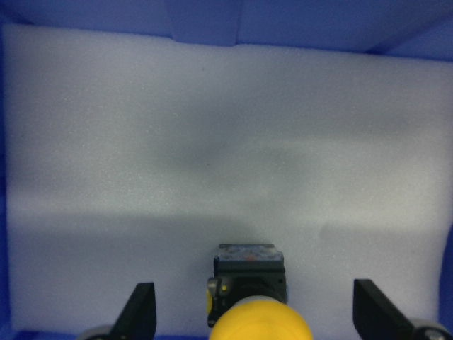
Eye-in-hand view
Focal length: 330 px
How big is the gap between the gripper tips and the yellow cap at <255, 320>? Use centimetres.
2.6
